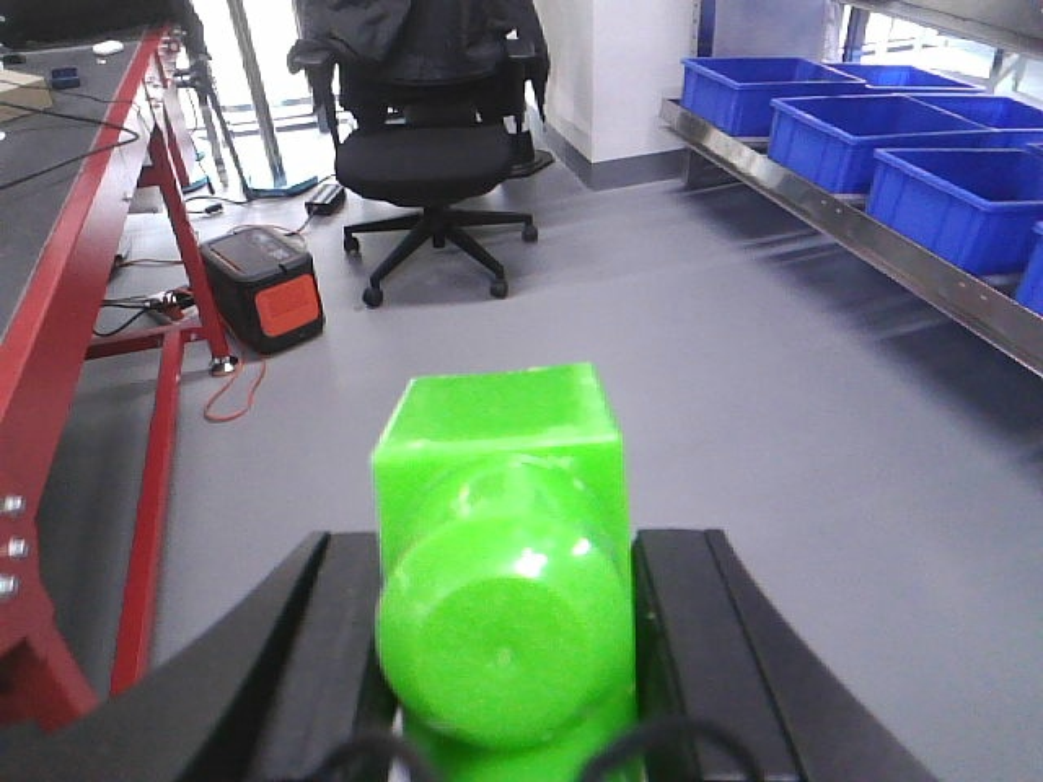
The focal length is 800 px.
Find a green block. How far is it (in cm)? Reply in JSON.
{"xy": [496, 491], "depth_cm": 9.5}
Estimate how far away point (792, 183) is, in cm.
218.2
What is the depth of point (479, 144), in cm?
235.6
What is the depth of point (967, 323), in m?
1.688
